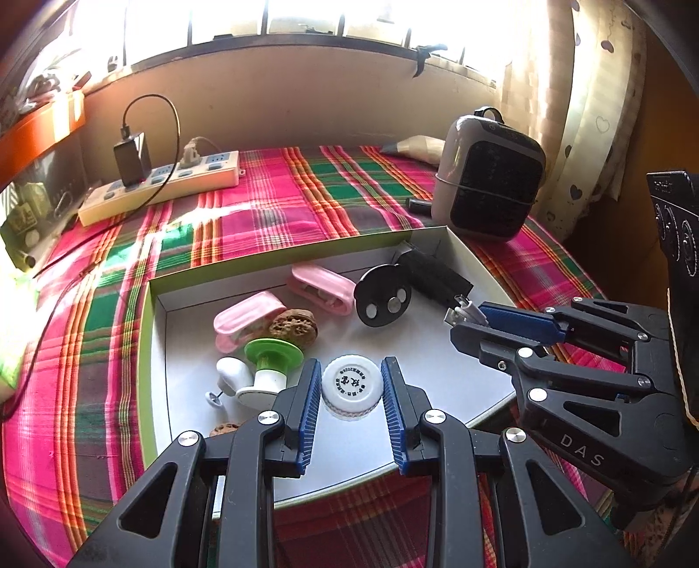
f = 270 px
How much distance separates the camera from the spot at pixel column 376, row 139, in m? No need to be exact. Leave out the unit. 0.50
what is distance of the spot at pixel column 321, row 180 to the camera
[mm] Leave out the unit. 330
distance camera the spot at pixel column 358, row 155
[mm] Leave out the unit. 412
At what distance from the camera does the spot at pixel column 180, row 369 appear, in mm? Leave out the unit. 143
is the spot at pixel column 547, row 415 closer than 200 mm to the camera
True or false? True
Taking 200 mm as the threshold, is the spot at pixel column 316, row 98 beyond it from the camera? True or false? True
